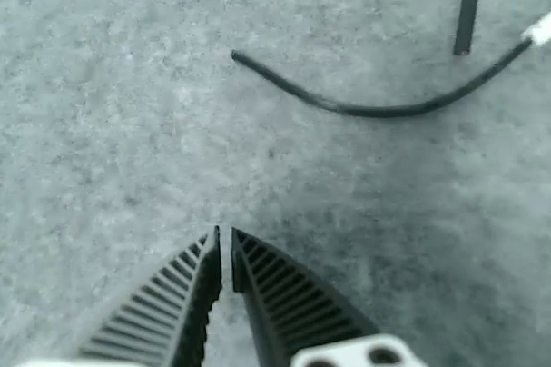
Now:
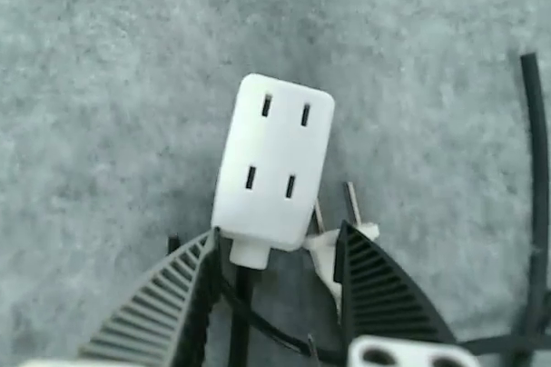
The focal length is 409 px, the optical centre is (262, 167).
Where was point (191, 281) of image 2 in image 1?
on the gripper
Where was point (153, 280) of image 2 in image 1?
on the gripper
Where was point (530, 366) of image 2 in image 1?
out of view
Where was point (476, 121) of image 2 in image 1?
out of view
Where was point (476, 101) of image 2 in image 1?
out of view
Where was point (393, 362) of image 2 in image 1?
on the gripper
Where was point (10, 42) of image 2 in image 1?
out of view
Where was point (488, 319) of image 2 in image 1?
out of view
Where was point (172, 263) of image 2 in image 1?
on the gripper
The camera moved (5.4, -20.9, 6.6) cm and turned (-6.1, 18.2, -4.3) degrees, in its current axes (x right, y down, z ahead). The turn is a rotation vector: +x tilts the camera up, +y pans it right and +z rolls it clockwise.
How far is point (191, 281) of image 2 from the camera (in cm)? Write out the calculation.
Same point in image 1: it moves with the camera, so can't triangulate
Depth by eye ≈ 10.0 cm
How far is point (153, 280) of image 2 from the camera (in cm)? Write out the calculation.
Same point in image 1: it moves with the camera, so can't triangulate
Depth by eye ≈ 10.0 cm
